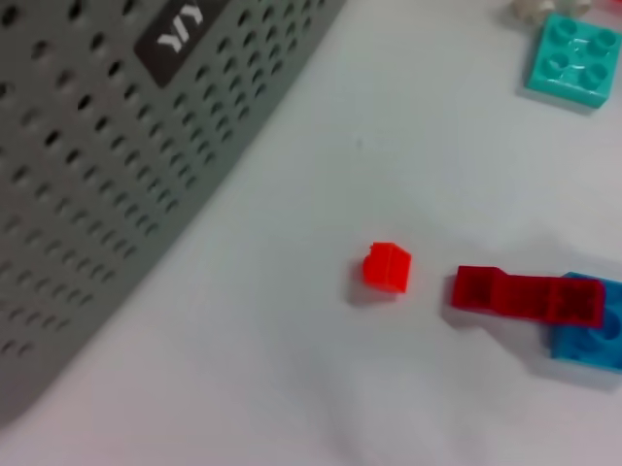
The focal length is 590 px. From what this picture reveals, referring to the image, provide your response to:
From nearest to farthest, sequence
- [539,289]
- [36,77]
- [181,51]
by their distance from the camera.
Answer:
[36,77] → [181,51] → [539,289]

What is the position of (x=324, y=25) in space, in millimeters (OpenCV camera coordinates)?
(7, -82, 230)

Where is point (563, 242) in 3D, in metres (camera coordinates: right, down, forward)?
(0.101, 0.002, 0.233)

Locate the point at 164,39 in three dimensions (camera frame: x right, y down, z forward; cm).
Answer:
(-3.3, -4.6, 13.8)

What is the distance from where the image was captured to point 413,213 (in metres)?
0.237

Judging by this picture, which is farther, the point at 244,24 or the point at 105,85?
the point at 244,24

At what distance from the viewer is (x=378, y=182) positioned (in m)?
0.241

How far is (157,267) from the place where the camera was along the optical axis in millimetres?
234

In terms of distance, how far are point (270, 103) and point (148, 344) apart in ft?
0.336

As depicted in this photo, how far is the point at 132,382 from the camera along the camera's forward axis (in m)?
0.223

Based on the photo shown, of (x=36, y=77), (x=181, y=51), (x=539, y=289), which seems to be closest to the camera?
(x=36, y=77)

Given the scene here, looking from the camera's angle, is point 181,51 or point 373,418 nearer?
point 181,51

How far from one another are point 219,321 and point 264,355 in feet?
0.072

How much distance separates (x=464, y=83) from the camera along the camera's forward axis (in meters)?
0.251

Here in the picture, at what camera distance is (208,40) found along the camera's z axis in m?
0.155

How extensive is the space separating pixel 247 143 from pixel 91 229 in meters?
0.080

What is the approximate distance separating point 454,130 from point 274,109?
0.075 meters

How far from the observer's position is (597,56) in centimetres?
24.3

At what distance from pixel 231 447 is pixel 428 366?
0.078m

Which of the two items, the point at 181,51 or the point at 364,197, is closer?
the point at 181,51

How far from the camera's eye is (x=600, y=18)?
257 mm

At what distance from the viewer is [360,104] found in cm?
25.0
